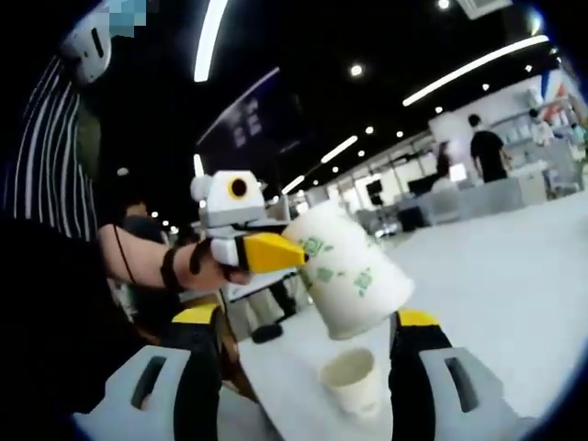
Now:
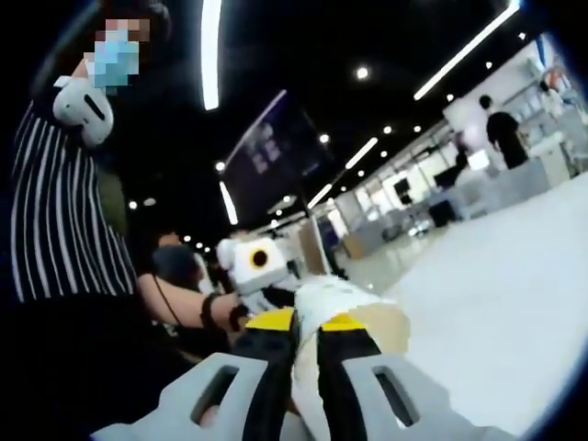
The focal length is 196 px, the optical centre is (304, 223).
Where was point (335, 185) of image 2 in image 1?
[308, 177]
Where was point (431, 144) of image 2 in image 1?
[410, 152]
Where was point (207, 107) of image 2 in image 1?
[196, 79]
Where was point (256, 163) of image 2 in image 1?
[236, 136]
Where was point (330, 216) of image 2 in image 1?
[298, 208]
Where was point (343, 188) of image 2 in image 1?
[315, 182]
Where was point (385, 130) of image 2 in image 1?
[367, 130]
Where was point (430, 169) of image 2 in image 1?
[405, 175]
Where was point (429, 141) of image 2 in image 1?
[409, 149]
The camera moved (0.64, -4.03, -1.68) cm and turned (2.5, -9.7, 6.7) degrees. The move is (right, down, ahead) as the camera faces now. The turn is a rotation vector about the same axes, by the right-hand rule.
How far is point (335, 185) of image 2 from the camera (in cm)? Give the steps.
In image 1: (308, 177)
Lens distortion: small
With the camera's turn undone = (308, 177) rotated by (-2.5, 9.7, -6.7) degrees = (336, 183)
Parallax in y = 183 − 185 = -2 px, too small to triangulate
Estimated depth ≈ 572.5 cm
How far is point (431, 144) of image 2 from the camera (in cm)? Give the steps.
In image 1: (410, 152)
Lens distortion: too large to triangulate
Estimated depth ≈ 442.7 cm
